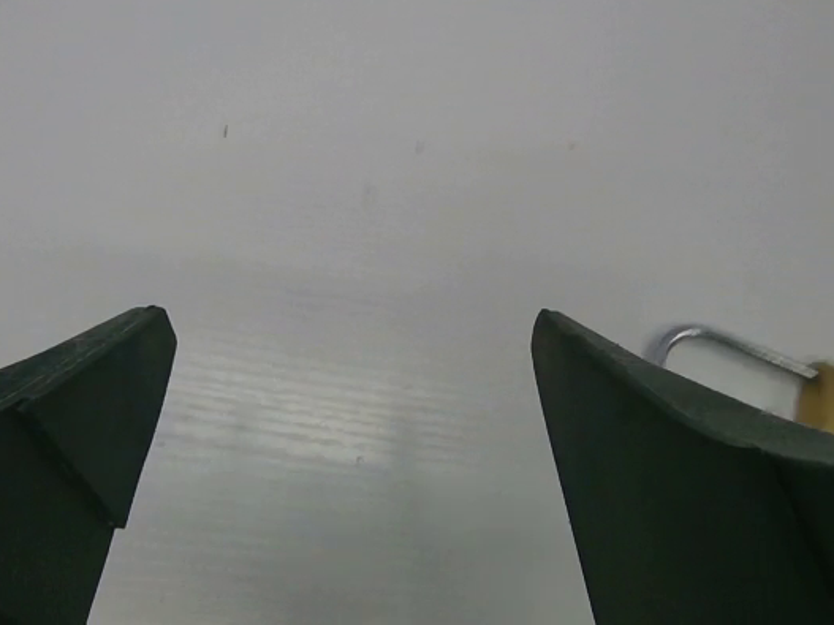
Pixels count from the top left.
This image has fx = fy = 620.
### Compute the distance between the fingertips and the padlock. Report lengths in metres. Answer in JSON.
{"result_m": 0.224}

